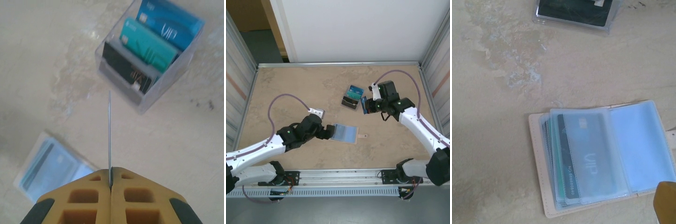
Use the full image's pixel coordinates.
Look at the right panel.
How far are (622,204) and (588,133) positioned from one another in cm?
8.1

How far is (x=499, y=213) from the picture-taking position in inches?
7.87

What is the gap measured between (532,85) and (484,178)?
0.115 metres

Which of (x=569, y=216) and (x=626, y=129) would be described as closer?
(x=569, y=216)

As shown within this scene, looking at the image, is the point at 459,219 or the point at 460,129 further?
the point at 460,129

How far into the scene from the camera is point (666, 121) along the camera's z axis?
28.4 centimetres

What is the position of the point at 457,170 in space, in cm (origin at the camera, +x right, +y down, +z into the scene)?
(-10.3, 5.7, 20.3)

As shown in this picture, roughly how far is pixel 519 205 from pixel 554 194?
35mm

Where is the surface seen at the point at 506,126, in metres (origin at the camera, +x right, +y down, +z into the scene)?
(-0.062, 0.016, 0.230)

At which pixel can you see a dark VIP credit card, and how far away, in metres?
(581,157), 0.229 metres

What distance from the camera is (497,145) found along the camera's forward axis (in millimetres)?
221

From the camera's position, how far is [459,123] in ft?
0.716

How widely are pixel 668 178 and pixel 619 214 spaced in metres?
0.070

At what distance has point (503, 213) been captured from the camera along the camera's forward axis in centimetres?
20.1

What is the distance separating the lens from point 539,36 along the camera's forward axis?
0.922 ft

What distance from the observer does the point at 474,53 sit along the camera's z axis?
249 millimetres

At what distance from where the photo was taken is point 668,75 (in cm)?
31.2

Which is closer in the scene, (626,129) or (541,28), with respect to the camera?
(626,129)
